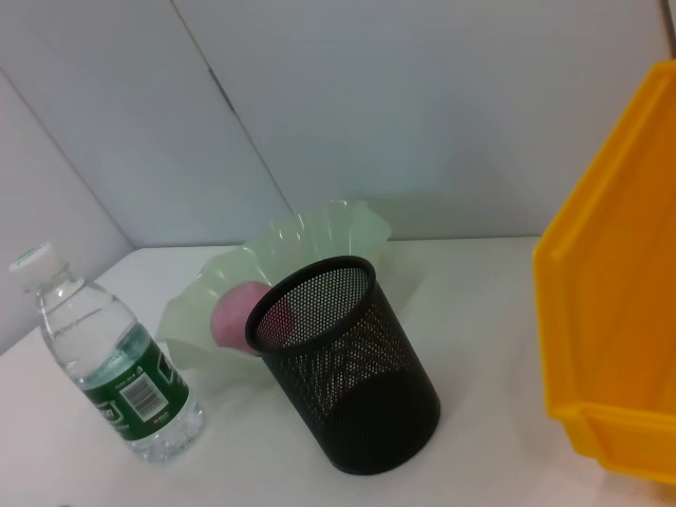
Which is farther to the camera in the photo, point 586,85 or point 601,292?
point 586,85

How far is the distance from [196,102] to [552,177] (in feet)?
1.21

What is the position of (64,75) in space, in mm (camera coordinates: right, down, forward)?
(-332, -213, 767)

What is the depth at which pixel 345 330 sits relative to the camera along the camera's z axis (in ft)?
1.08

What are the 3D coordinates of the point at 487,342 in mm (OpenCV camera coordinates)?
(94, 58, 422)

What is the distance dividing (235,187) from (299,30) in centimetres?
24.0

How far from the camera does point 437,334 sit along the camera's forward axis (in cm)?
45.4

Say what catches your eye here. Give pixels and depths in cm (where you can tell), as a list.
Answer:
- pen holder [353, 380]: 34.4 cm
- plate [317, 238]: 60.1 cm
- bottle [110, 364]: 43.8 cm
- peach [246, 314]

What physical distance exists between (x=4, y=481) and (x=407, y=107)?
1.537 feet

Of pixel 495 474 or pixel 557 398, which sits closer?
pixel 557 398

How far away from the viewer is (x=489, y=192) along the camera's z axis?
50.3cm

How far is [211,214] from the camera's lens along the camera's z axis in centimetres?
77.9

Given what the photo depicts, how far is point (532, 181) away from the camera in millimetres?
473

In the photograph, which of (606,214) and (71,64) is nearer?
(606,214)

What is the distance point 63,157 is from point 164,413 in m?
0.58

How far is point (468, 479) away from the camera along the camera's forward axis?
0.34 metres

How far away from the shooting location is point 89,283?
447mm

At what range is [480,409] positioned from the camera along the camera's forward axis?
375 millimetres
